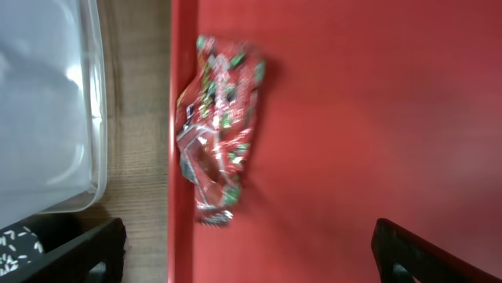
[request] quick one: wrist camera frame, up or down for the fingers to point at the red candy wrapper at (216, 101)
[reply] Up
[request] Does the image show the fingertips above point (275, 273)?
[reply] Yes
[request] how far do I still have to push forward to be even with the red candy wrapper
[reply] Approximately 9.6 cm
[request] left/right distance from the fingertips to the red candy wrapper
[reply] Left: 2.3 cm
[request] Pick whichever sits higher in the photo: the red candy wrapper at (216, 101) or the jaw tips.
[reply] The red candy wrapper at (216, 101)
